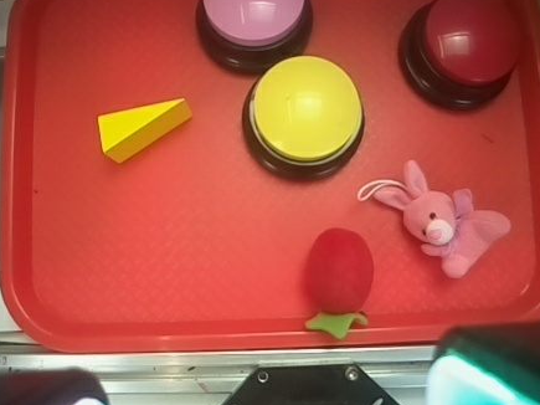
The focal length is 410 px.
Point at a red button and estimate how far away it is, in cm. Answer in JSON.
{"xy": [468, 40], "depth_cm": 27.5}
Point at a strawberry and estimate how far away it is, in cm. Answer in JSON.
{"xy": [339, 272], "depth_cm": 25.7}
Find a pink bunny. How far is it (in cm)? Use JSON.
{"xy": [441, 222], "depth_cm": 26.2}
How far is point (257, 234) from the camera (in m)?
0.296
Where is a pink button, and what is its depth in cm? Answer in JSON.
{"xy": [255, 4], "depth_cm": 27.0}
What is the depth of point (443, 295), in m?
0.296
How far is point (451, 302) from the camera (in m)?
0.296
